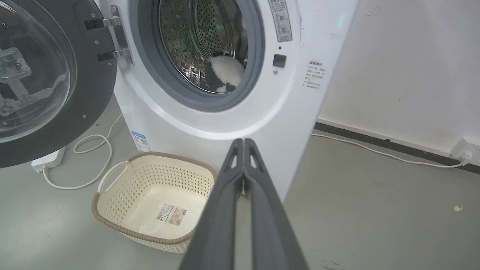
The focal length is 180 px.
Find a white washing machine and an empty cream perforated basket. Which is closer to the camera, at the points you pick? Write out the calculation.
White washing machine: pixel (270, 112), depth ≈ 40.8 cm
Empty cream perforated basket: pixel (150, 198), depth ≈ 62.3 cm
Depths: 40.8 < 62.3
Answer: white washing machine
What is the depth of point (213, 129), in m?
0.516
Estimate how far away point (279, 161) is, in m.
0.462
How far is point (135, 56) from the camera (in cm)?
48.2
